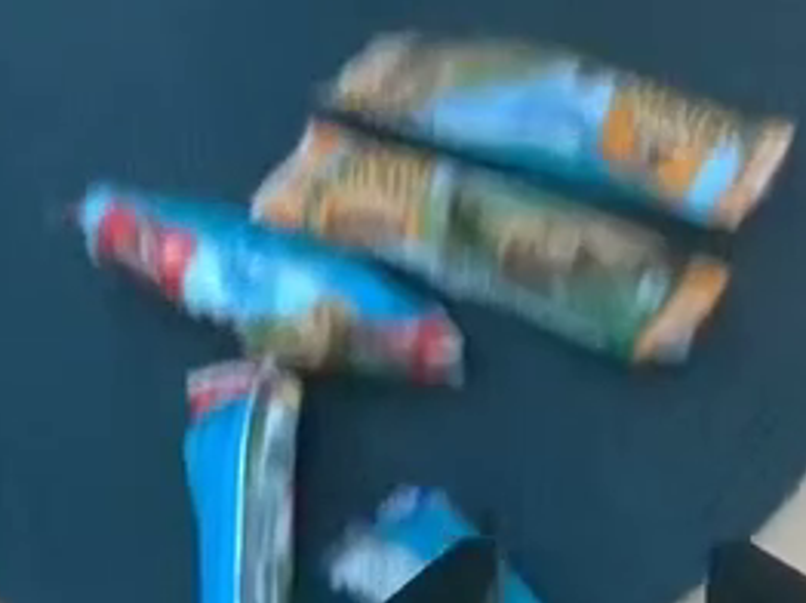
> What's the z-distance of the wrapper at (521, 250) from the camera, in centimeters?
Roughly 27.9 centimeters.
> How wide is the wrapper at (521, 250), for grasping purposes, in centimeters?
Roughly 3.6 centimeters.
